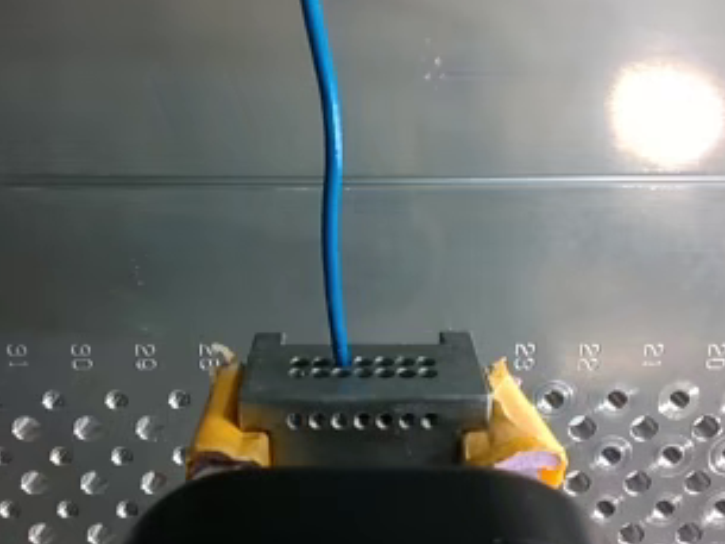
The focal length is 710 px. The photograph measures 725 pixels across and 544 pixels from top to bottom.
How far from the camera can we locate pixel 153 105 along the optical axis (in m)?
0.204

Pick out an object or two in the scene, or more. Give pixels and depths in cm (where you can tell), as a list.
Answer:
- thin blue cable (329, 200)
- grey holed block (355, 397): 11.9 cm

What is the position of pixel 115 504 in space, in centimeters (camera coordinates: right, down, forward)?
(-8.3, 7.8, 23.8)

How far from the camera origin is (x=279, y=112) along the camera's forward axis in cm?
20.6

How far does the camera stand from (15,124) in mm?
205

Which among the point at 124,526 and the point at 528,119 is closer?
the point at 528,119

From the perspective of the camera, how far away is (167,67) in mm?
202

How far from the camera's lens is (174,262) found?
0.217 metres

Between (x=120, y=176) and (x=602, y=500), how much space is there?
18.6 centimetres

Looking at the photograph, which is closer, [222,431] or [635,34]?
[222,431]

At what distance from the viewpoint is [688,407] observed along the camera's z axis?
0.761 feet

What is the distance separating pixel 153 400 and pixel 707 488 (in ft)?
0.607

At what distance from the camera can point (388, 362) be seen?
130 millimetres

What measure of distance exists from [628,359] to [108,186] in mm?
168

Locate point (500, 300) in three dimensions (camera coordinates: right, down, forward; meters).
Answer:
(0.043, 0.009, 0.222)

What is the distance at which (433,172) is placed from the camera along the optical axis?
21.1cm

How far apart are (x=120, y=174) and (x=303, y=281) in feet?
0.204

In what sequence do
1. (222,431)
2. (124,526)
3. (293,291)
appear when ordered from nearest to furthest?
1. (222,431)
2. (293,291)
3. (124,526)
